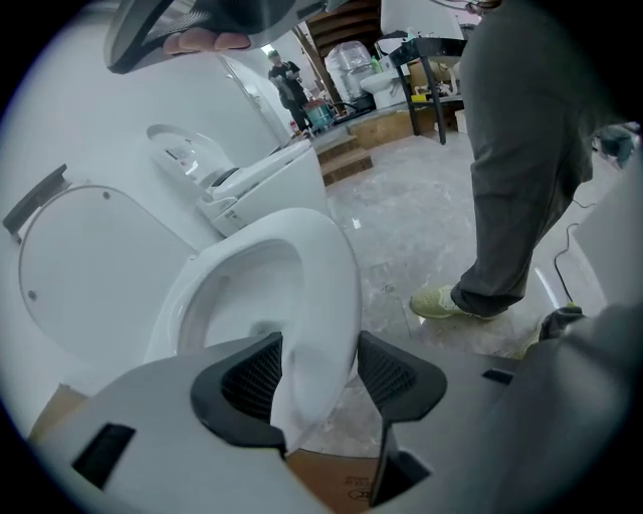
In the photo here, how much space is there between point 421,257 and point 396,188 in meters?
0.503

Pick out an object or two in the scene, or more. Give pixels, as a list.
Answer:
- seat (327,291)

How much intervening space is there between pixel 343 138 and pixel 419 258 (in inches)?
58.31

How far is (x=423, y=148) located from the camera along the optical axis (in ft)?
3.093

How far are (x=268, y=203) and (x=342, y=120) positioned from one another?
1.899 m

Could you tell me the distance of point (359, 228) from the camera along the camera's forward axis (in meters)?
0.731

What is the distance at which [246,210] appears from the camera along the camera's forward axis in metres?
0.622

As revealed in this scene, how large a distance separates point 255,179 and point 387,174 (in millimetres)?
844

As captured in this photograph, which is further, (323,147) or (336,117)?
(336,117)

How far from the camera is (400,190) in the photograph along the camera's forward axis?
763 mm

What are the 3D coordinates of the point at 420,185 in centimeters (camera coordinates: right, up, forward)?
(54.7, 40.9, 71.5)

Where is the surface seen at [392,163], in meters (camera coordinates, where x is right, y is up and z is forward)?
(0.530, 0.723, 0.983)

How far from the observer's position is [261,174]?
0.550 metres

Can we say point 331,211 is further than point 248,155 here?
No

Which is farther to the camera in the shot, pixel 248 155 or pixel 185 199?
pixel 248 155

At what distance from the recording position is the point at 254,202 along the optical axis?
60.5 cm

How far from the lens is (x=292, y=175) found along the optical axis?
1.915ft

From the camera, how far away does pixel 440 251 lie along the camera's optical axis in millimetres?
471
